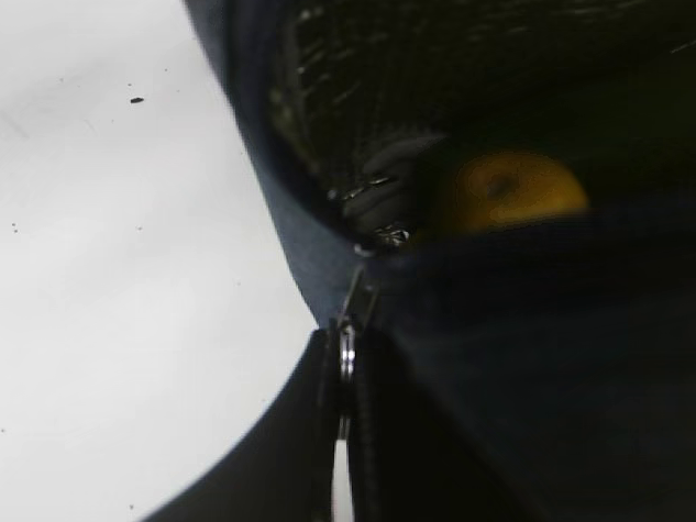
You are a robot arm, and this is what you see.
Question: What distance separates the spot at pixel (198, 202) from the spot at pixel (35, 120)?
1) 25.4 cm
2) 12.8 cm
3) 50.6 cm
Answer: 2)

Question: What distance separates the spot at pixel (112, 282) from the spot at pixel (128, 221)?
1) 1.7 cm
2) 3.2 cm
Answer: 2)

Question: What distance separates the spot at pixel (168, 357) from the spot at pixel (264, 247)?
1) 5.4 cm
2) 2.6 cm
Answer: 1)

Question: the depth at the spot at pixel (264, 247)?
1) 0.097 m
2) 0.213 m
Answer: 2)

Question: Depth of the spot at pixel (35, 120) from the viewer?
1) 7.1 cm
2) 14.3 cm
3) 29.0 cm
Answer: 3)

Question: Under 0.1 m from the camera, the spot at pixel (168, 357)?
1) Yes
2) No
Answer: 2)

